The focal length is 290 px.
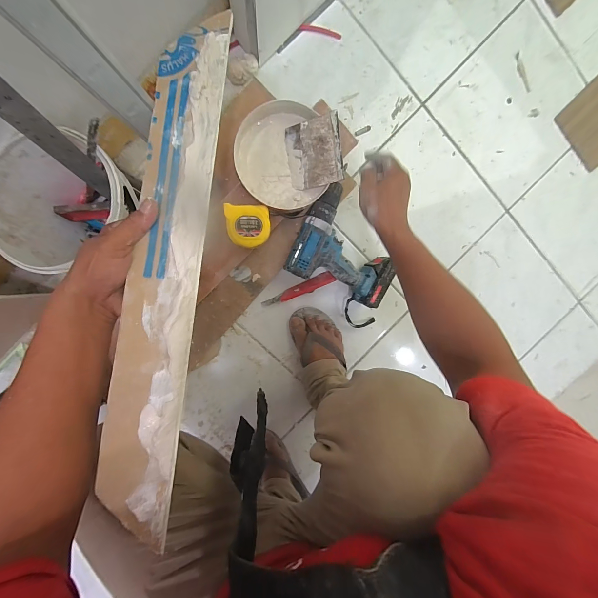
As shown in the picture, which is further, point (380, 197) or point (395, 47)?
point (395, 47)

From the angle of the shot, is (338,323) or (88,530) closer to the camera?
(88,530)

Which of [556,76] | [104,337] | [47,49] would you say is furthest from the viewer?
[556,76]

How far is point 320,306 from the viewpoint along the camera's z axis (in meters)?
0.635

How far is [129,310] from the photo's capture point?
0.296 meters

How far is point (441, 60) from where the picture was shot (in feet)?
1.907

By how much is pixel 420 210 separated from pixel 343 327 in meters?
0.306

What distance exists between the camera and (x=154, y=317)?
30.0 centimetres

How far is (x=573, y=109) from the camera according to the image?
0.620 m

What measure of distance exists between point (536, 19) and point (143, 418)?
980mm

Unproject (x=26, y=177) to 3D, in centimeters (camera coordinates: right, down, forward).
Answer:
(-39.1, -17.4, 41.3)

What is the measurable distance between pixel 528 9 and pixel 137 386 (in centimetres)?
95.7

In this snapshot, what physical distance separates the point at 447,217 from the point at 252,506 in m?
0.641

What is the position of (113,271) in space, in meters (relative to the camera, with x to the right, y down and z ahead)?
(-0.181, -0.027, 0.281)

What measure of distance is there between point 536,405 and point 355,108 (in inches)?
23.21

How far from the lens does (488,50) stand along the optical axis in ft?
1.914

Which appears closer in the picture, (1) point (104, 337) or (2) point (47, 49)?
(2) point (47, 49)

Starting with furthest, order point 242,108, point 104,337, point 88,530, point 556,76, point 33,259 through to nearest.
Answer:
1. point 556,76
2. point 242,108
3. point 33,259
4. point 88,530
5. point 104,337

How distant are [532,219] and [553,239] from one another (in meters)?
0.072

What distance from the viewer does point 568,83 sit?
61.0 cm

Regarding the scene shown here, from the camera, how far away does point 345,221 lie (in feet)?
2.034

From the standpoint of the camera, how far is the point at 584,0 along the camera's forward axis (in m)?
0.585

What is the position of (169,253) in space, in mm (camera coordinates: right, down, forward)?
(-138, -48, 305)
